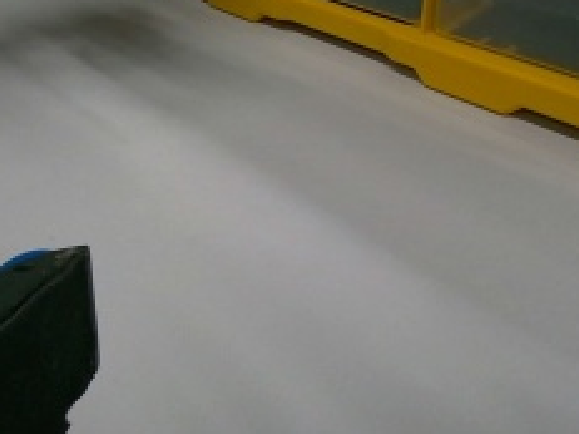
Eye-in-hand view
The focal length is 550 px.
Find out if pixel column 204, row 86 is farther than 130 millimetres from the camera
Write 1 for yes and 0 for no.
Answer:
1
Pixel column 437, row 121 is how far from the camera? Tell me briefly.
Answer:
Pixel column 437, row 121 is at a depth of 276 millimetres.
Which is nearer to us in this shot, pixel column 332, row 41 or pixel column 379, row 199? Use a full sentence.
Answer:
Of pixel column 332, row 41 and pixel column 379, row 199, the camera is closer to pixel column 379, row 199.
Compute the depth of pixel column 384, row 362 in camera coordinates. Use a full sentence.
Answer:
Pixel column 384, row 362 has a depth from the camera of 177 millimetres.
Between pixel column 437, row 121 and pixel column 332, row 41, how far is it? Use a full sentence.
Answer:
The real-world distance between pixel column 332, row 41 and pixel column 437, row 121 is approximately 110 millimetres.
